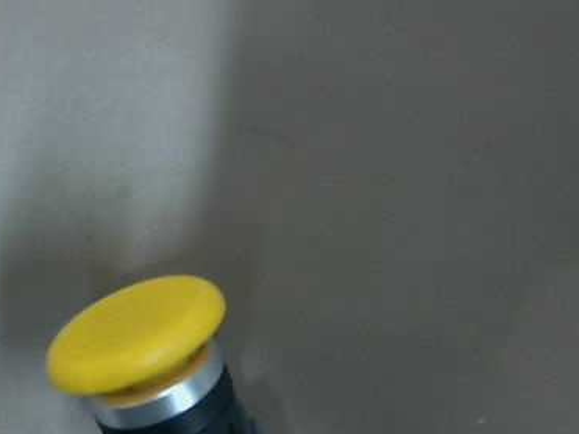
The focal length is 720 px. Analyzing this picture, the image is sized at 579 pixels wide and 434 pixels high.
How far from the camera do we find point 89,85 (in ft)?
0.527

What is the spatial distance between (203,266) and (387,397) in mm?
57

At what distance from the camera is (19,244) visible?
0.167 meters

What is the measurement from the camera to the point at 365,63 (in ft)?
0.547

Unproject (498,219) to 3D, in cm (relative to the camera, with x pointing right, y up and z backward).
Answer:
(4.9, 0.0, -17.8)

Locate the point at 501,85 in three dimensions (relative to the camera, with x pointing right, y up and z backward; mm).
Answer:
(48, 30, -171)

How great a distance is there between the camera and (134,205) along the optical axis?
168mm

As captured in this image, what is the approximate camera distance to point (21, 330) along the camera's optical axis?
0.562 feet

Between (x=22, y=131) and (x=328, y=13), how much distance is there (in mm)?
75

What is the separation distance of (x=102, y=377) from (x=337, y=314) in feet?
0.209

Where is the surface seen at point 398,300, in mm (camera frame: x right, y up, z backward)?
(26, -20, -180)

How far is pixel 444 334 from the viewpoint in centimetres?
18.3

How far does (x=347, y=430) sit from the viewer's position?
0.186m

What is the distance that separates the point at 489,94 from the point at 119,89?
0.085 metres

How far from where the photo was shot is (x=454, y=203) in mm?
176

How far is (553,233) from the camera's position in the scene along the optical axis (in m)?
0.180

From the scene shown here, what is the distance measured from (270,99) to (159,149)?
28mm

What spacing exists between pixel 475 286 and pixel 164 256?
0.247 feet

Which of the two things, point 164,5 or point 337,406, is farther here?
point 337,406
